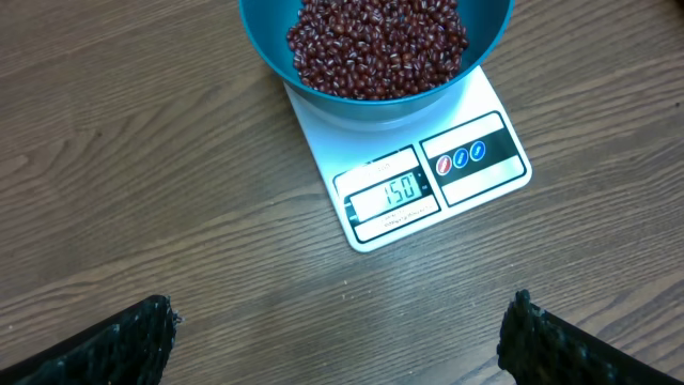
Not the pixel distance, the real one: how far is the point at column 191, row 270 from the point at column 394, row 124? Approximately 0.198 metres.
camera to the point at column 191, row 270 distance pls Approximately 0.280 metres.
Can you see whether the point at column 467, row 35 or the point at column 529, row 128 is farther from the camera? The point at column 529, row 128.
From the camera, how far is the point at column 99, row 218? Approximately 0.294 metres.
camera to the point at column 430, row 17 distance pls Approximately 0.255 metres.
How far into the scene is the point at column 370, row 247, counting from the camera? Approximately 0.262 metres.
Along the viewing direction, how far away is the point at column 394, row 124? Approximately 0.260 metres.
